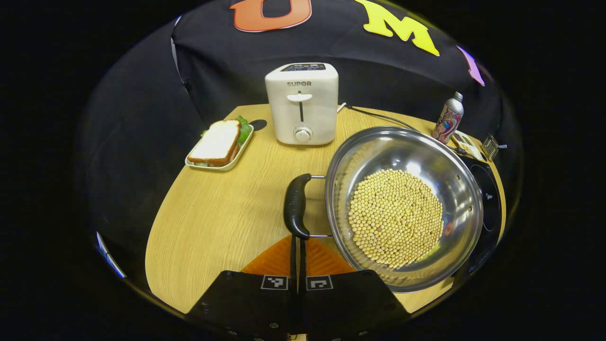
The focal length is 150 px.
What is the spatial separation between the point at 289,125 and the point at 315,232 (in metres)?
0.189

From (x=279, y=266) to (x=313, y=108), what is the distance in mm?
226

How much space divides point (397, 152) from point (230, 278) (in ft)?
0.893

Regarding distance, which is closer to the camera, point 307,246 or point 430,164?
point 307,246

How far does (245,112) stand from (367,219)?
443mm

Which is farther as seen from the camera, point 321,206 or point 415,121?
point 415,121

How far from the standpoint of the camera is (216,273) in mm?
136

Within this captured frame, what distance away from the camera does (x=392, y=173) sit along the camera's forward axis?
8.49 inches

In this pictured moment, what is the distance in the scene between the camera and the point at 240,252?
0.162 metres

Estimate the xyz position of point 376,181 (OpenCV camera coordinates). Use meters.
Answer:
(0.113, 0.013, 0.211)

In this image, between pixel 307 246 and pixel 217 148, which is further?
pixel 217 148

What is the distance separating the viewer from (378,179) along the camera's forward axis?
0.696 feet

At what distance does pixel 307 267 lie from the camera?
0.088 metres

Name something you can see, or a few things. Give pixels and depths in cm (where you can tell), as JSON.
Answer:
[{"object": "steel pot", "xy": [378, 147], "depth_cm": 20.6}, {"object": "white toaster", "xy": [303, 109], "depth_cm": 21.1}, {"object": "tray", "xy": [225, 167], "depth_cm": 24.1}, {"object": "black induction cooktop", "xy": [490, 199]}]

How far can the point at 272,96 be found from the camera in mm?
200

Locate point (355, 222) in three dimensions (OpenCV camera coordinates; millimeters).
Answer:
(69, 72, 178)

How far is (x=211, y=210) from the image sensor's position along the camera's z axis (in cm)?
20.2

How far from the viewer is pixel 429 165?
0.195m
